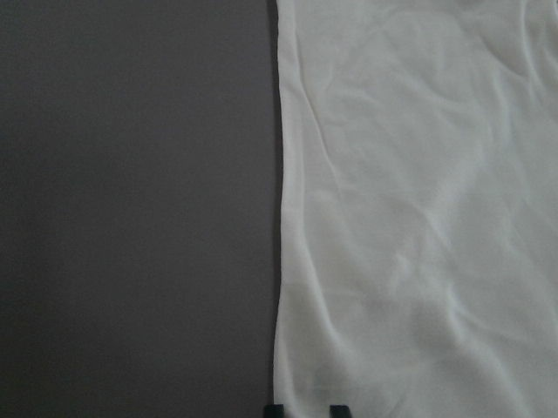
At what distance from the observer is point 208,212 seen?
0.571 feet

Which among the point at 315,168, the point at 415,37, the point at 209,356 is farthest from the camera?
the point at 415,37

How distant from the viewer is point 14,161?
0.561 feet

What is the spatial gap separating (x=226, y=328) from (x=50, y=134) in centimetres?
11.3

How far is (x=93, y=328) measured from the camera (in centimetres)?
15.9

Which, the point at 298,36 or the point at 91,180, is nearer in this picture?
the point at 91,180

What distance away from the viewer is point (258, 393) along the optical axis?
0.523 ft

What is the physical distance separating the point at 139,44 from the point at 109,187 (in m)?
0.070

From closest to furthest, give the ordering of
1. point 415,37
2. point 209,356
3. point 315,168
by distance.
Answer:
point 209,356 → point 315,168 → point 415,37

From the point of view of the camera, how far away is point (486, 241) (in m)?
0.183

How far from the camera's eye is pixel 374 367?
0.165 metres

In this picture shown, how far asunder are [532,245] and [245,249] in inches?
5.14

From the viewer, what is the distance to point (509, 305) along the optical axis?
177 millimetres

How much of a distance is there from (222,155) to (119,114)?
49mm

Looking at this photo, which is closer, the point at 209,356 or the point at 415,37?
the point at 209,356

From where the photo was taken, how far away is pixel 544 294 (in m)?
0.180

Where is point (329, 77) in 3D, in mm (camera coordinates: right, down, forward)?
(24, -64, 194)

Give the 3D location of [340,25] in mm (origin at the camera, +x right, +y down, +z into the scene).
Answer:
(30, -93, 202)

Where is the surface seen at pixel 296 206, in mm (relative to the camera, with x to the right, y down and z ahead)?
(8, -2, 178)

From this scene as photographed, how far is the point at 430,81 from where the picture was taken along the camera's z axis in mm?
199

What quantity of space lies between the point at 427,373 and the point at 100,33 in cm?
20.9

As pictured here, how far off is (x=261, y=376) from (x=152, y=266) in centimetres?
6.3

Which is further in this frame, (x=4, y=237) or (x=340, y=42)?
(x=340, y=42)
